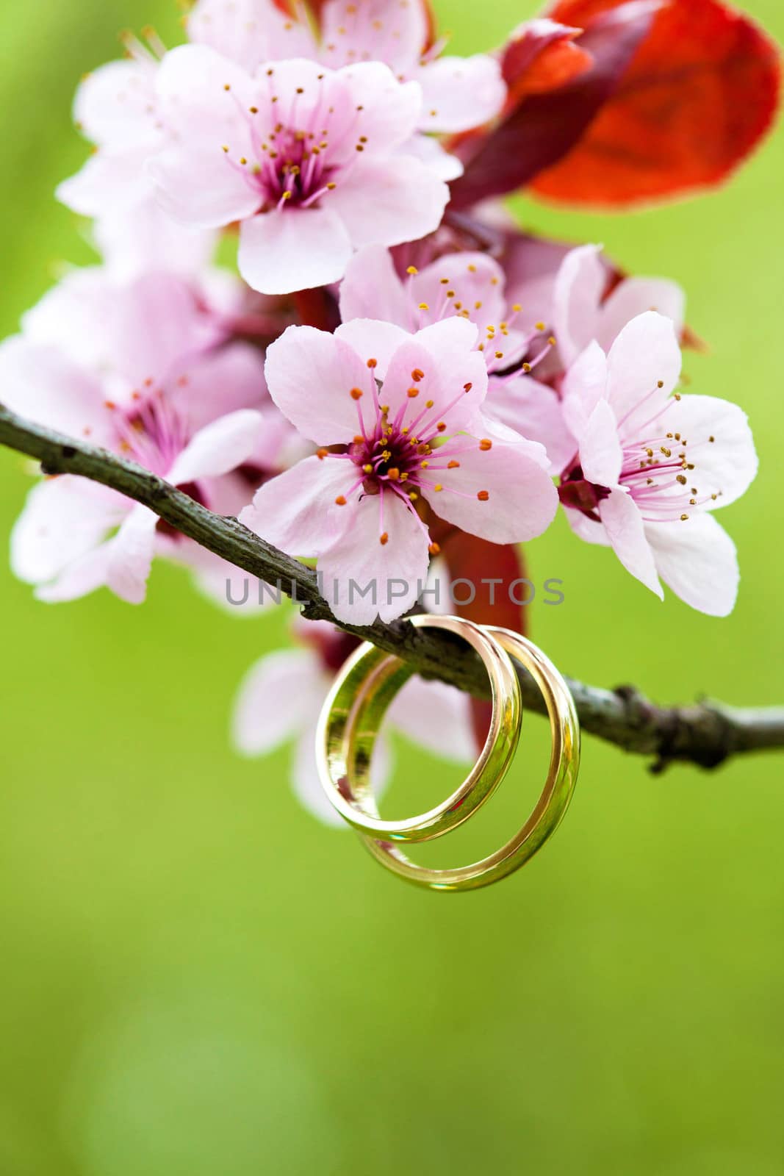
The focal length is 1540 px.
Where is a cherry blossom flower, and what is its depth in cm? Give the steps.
Position in the image: (392, 459)
Endpoints: (380, 323), (405, 609)
Size in pixels = sqrt((405 - 380)^2 + (609 - 323)^2) = 287 px
Real size: about 2.8 cm
Depth = focal length * real size / size in pixels = 1540 * 2.8 / 287 = 15.0 cm
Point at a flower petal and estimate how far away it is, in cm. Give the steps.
Position in the image: (376, 562)
Endpoints: (352, 622), (402, 500)
Size in pixels = sqrt((402 - 352)^2 + (622 - 500)^2) = 132 px
Real size: about 1.3 cm
Depth = focal length * real size / size in pixels = 1540 * 1.3 / 132 = 15.2 cm
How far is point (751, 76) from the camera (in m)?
0.200
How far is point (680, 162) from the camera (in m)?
0.206
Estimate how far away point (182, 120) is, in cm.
16.5
